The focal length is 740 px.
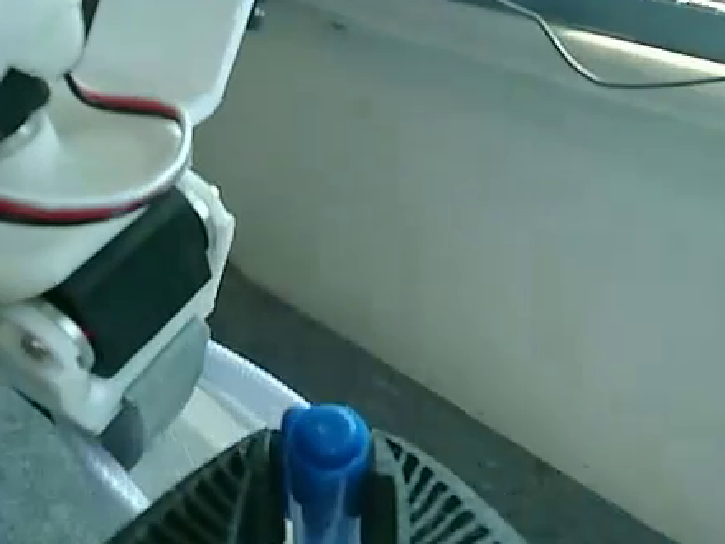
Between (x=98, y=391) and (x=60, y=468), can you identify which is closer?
(x=98, y=391)

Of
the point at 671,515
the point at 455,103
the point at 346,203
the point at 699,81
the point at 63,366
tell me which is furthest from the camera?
the point at 346,203

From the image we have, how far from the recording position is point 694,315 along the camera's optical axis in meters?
0.411

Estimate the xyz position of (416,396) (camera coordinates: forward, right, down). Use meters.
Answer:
(0.537, 0.039, 0.091)

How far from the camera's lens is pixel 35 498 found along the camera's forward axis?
0.377 metres

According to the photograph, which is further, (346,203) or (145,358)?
(346,203)

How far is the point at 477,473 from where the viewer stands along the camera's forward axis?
1.525ft

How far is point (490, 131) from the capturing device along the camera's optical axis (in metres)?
0.478

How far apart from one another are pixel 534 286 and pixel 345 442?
378 mm

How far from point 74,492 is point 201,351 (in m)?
0.273

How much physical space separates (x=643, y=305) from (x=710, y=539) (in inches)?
5.60

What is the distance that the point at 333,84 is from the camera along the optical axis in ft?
1.845

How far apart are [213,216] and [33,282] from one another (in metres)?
0.037

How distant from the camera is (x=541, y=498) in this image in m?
0.455

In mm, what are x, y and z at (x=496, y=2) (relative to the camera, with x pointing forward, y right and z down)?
(417, 74, -148)

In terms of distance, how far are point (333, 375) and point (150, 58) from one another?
406mm

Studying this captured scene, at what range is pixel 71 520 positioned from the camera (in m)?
0.368

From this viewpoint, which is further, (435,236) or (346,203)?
(346,203)

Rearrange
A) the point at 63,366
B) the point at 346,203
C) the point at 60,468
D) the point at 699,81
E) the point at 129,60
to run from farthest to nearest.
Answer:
the point at 346,203
the point at 60,468
the point at 699,81
the point at 129,60
the point at 63,366

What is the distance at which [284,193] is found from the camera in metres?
0.622

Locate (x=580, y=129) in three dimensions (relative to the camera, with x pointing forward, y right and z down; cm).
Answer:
(43.7, 12.7, -8.3)

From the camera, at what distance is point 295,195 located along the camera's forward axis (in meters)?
0.613

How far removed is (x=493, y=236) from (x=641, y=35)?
6.09 inches
